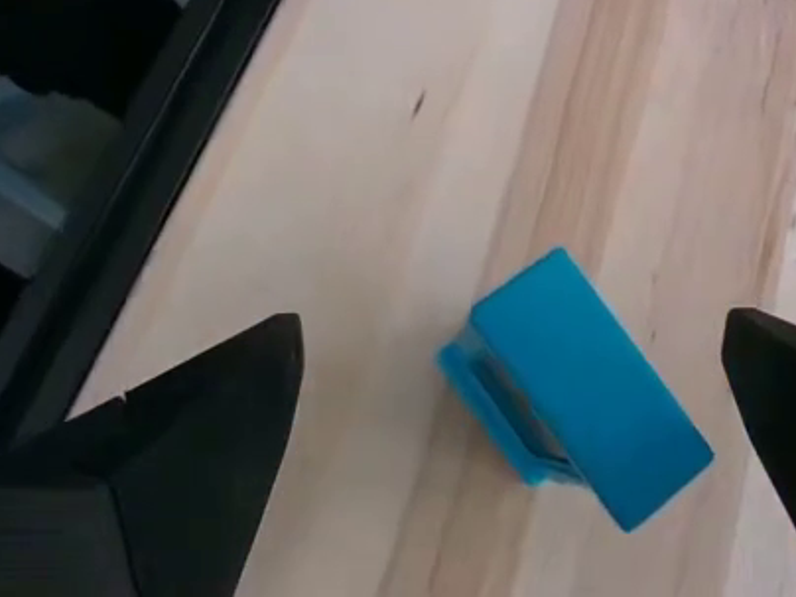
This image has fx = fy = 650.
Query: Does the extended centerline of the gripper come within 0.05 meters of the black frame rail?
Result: no
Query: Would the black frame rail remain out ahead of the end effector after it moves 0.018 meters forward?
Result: yes
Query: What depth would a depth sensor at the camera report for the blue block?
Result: 0.086 meters
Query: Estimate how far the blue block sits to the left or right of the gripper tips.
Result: right 0.005 meters
